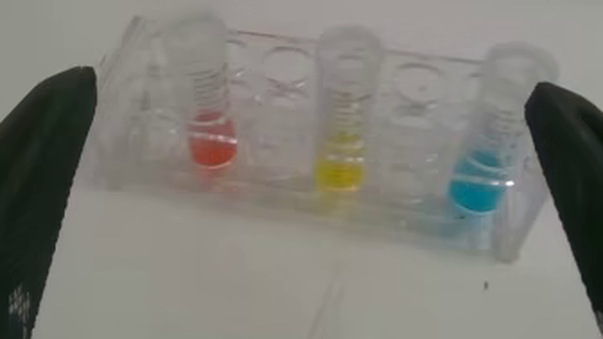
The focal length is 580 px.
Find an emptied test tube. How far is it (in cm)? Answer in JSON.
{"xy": [191, 88], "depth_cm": 34.0}
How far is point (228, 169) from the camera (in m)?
0.35
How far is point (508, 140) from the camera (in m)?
0.26
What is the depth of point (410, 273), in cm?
31.7
